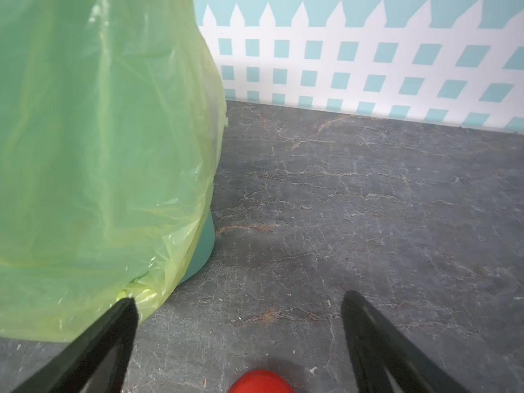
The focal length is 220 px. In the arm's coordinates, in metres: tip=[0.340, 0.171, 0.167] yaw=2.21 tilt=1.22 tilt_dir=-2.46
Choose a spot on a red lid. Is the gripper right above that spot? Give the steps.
Red lid: at (260, 381)
Where the gripper would land: (250, 367)
Gap right in the picture ≈ 0.008 m
Gap up in the picture ≈ -0.011 m
Picture right, in the arm's axes = (cos(yaw), sin(yaw)) = (cos(2.21), sin(2.21)) = (-0.597, 0.803)
Picture up, in the arm's axes = (-sin(yaw), cos(yaw)) = (-0.803, -0.597)
Move = gap right * picture right + gap up * picture up = 0.008 * (-0.597, 0.803) + (-0.011) * (-0.803, -0.597) = (0.004, 0.013) m
Target = tip + move = (0.340, 0.171) + (0.004, 0.013) = (0.344, 0.184) m
Length of the move = sqrt(0.004^2 + 0.013^2) = 0.014 m
Lined up (within 0.02 m)? 0.014 < 0.02, so yes
